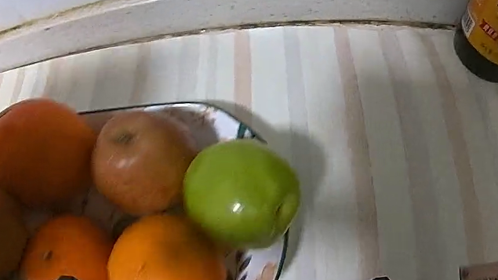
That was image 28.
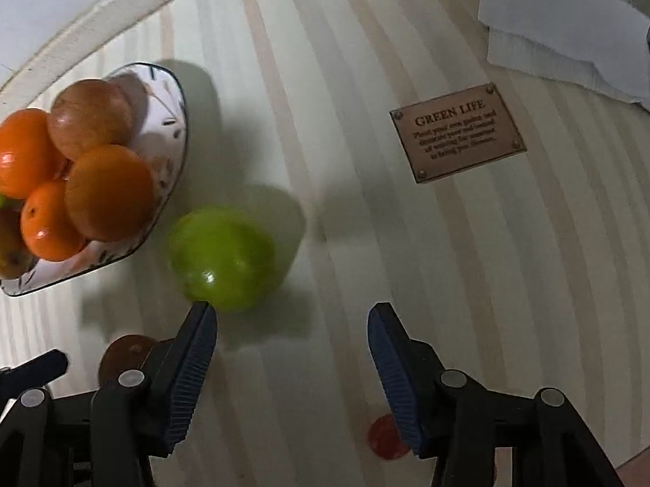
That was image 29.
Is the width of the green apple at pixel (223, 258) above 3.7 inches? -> No.
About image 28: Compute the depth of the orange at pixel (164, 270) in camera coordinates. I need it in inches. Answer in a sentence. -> The orange at pixel (164, 270) is at a depth of 6.5 inches.
